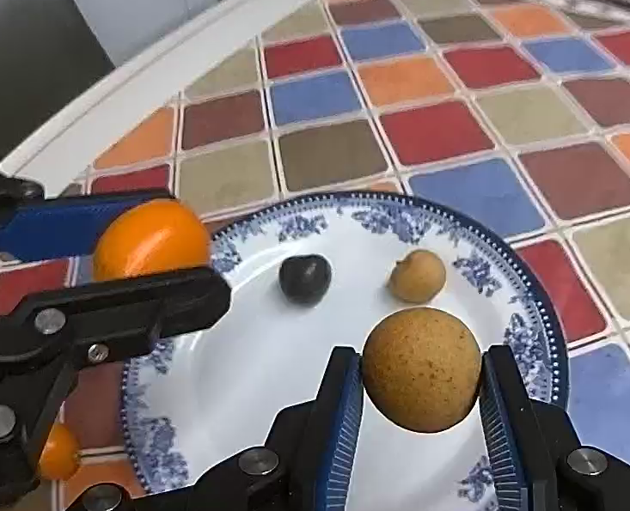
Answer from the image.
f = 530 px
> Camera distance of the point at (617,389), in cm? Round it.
From the viewpoint of this photo, the point at (617,389) is 22 cm away.
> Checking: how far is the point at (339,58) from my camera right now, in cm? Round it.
From the viewpoint of this photo, the point at (339,58) is 45 cm away.
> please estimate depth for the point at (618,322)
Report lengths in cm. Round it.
The point at (618,322) lies at roughly 24 cm from the camera.
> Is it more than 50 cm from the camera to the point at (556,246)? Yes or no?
No
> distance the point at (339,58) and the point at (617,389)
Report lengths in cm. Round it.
The distance of the point at (339,58) from the point at (617,389) is about 36 cm.
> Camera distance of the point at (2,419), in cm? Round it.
Seen from the camera, the point at (2,419) lies at a depth of 8 cm.
